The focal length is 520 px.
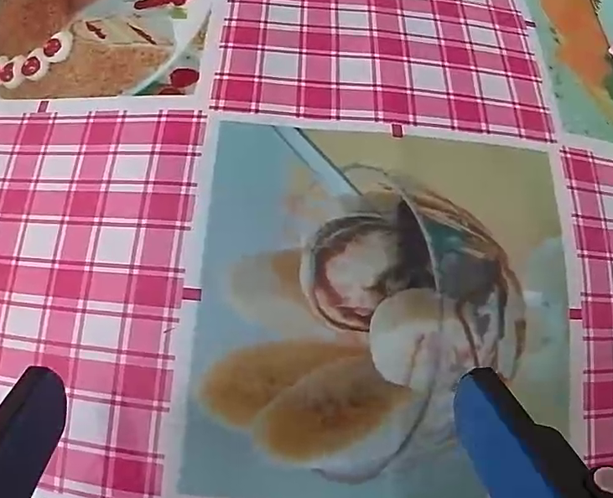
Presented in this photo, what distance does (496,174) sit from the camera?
16.4 cm

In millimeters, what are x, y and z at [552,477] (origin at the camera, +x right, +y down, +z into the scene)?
(42, 38, 74)

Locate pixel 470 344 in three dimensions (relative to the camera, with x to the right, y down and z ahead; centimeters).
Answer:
(4.8, 2.8, 14.4)

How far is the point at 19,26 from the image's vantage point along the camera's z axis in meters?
0.175

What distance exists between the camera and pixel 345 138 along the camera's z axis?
0.542ft

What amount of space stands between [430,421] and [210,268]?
77 millimetres

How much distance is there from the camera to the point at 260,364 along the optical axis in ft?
0.457

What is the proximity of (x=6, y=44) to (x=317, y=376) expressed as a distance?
0.175 metres

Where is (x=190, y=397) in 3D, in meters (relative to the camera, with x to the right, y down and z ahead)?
(-0.031, 0.041, 0.134)

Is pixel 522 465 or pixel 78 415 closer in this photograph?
pixel 522 465

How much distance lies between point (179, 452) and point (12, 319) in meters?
0.066

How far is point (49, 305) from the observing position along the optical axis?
0.140m

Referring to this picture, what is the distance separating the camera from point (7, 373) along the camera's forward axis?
13.3 centimetres

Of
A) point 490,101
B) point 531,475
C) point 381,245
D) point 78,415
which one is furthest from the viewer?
point 490,101

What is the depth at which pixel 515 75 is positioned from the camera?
0.180 m

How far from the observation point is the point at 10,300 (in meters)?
0.140

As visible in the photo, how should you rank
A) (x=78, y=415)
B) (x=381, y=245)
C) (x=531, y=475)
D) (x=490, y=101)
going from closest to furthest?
(x=531, y=475) < (x=78, y=415) < (x=381, y=245) < (x=490, y=101)

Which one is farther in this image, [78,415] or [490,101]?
[490,101]

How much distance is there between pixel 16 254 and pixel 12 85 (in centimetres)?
7.1

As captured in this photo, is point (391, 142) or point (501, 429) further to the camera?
point (391, 142)

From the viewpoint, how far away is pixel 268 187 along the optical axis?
157 mm

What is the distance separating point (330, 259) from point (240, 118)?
0.056m

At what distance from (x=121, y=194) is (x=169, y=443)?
3.03 inches
